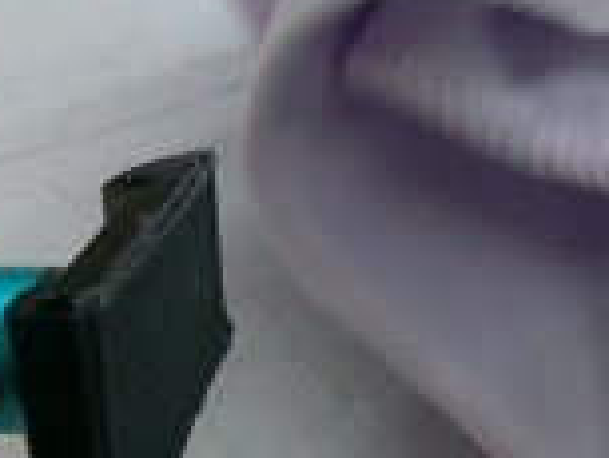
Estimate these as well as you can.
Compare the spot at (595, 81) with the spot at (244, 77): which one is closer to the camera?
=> the spot at (595, 81)
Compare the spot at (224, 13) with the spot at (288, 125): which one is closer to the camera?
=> the spot at (288, 125)
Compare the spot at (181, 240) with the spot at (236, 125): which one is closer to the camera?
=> the spot at (181, 240)
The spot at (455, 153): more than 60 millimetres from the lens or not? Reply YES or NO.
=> YES
